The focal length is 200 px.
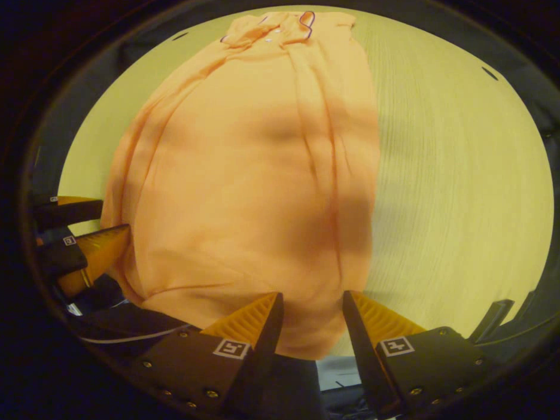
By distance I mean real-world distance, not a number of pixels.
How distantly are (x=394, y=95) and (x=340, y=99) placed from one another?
6.1 centimetres

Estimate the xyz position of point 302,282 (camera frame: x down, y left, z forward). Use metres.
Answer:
(0.059, -0.014, 0.127)

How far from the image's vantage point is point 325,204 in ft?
0.413

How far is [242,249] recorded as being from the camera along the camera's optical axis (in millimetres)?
132

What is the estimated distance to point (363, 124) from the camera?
0.128 meters

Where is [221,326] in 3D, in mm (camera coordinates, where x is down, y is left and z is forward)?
(75, 37, 87)

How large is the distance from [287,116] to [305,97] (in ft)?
0.091

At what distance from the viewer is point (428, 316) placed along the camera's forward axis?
0.361 feet

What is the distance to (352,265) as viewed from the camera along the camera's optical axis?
0.123m

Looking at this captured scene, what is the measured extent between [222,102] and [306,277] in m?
0.180

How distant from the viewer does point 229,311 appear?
0.427 feet

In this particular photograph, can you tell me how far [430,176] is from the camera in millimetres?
119

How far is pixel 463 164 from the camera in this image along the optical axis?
0.113 m

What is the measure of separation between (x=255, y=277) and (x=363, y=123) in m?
0.157

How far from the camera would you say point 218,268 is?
134 millimetres

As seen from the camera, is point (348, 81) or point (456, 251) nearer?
point (456, 251)

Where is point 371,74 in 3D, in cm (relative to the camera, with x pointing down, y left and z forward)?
(-16.1, -8.5, 13.3)

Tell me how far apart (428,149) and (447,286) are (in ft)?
0.472

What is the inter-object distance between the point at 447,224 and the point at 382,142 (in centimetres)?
9.6
